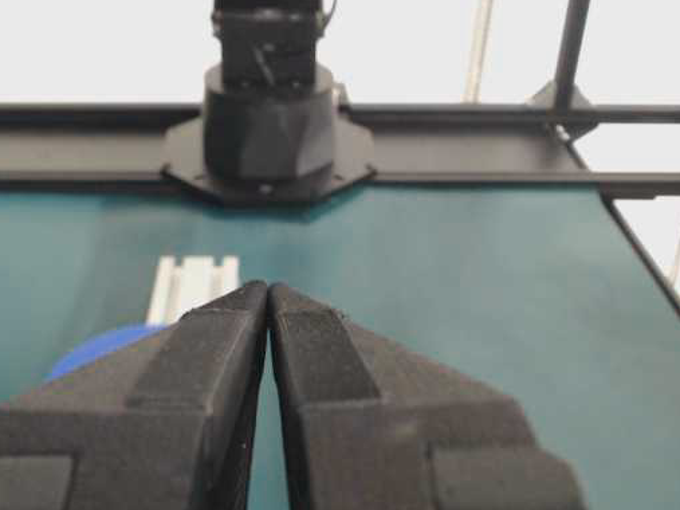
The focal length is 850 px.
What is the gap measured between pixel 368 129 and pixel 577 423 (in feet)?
1.593

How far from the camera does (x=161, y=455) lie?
0.087 metres

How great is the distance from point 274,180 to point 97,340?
1.018 feet

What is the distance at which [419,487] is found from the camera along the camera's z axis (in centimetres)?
8.4

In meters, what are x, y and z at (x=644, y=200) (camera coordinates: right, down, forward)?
(0.301, -0.054, 0.861)

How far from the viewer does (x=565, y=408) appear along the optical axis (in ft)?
1.916

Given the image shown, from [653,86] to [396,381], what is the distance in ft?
4.083

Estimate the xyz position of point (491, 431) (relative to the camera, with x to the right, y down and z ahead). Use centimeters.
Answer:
(1.6, 1.9, 9.0)

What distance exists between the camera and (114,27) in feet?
3.534

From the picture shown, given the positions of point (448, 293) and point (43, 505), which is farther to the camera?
point (448, 293)

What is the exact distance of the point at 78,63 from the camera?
1.095 metres

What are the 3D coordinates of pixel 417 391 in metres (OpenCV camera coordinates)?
(0.009, 0.016, 0.102)

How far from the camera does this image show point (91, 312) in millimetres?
647

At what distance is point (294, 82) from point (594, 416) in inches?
15.74

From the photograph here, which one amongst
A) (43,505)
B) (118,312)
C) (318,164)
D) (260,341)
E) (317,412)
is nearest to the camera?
(43,505)

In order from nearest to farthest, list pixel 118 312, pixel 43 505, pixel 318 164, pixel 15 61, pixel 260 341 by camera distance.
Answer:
pixel 43 505, pixel 260 341, pixel 118 312, pixel 318 164, pixel 15 61

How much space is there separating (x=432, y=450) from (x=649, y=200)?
830 mm

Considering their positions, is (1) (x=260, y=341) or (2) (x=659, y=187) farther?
(2) (x=659, y=187)

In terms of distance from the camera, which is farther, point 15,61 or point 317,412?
point 15,61

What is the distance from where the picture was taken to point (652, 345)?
0.650 meters

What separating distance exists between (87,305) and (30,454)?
0.595m

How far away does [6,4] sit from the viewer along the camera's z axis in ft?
3.427

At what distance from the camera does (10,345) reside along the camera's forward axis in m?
0.607
